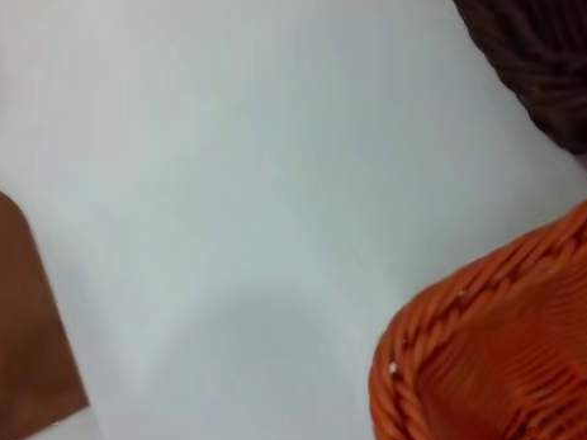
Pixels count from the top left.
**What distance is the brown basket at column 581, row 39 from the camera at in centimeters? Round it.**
32

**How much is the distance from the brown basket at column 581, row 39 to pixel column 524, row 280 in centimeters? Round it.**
15

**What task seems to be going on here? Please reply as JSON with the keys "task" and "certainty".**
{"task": "unclear; the camera is looking down at a pale surface with woven containers on it, and nothing is visibly being handled", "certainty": "low"}

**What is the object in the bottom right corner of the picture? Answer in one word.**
Basket

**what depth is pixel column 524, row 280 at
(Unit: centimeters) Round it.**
22

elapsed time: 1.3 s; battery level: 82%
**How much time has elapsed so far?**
The elapsed time is 1.3 s.

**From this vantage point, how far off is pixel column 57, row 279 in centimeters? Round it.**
37

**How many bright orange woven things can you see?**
Just one

